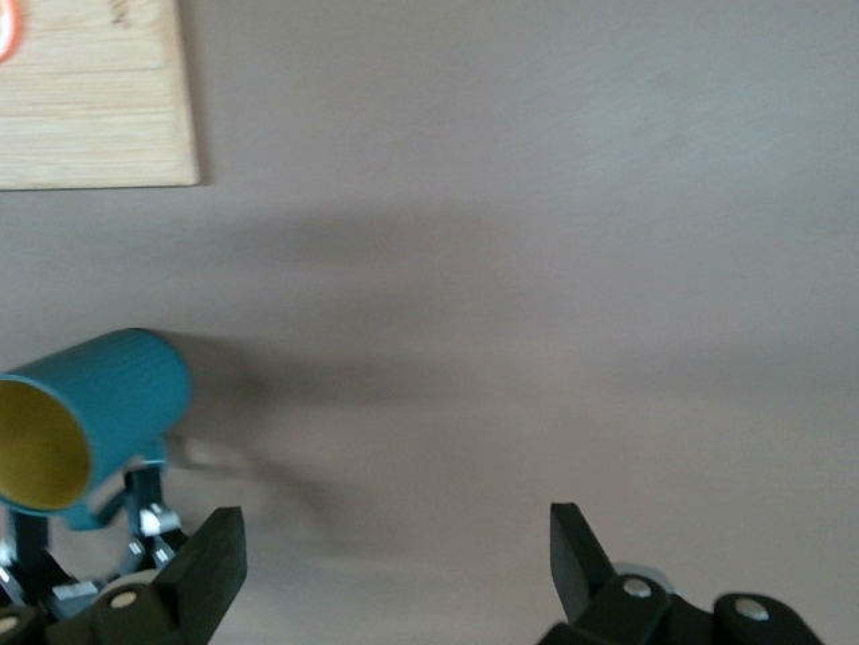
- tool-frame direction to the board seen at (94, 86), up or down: up
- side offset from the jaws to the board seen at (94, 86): left 189 millimetres
